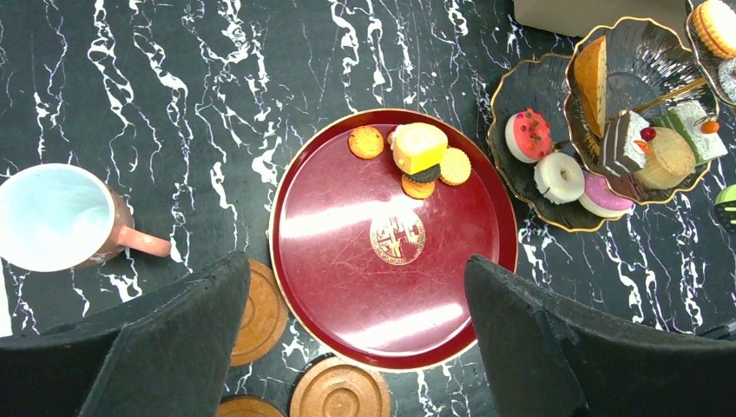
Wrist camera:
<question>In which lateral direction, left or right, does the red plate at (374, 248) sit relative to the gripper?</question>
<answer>right</answer>
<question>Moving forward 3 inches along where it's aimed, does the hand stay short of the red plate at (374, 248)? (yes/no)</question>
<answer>yes</answer>
